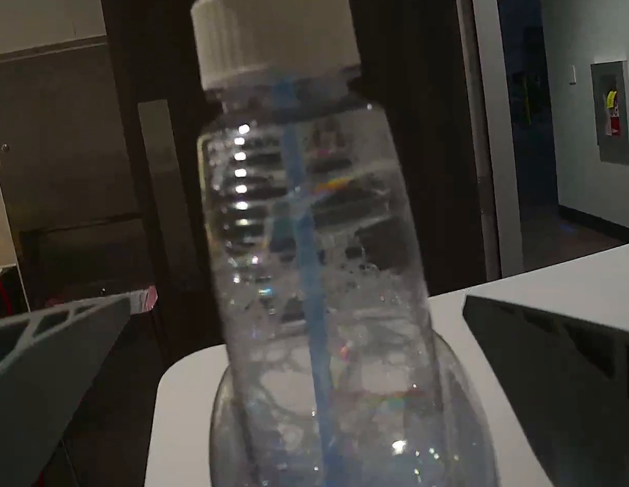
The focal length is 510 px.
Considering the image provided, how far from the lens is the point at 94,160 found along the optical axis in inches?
55.52

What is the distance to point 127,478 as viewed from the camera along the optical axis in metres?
1.669

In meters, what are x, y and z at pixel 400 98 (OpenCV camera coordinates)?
(0.232, -0.373, 1.288)

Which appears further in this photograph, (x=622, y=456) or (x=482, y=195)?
(x=482, y=195)

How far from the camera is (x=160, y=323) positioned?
139.0cm

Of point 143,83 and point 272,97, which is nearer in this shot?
point 272,97

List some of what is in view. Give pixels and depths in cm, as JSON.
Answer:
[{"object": "cleaner bottle", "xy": [321, 297], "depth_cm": 7.4}]

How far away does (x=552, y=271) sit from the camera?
0.508 metres

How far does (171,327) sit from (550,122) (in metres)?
3.402

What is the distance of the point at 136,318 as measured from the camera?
149.1cm

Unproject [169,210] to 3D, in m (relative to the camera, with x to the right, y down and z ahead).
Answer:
(-0.370, -0.075, 1.279)

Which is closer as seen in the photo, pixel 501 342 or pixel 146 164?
pixel 501 342

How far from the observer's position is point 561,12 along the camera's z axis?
320.6cm

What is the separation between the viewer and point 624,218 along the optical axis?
10.434ft

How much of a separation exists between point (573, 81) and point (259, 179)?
152.35 inches

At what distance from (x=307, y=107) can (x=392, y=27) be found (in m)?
1.304

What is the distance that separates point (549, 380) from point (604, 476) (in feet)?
0.060

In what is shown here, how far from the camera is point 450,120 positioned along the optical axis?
4.379 ft
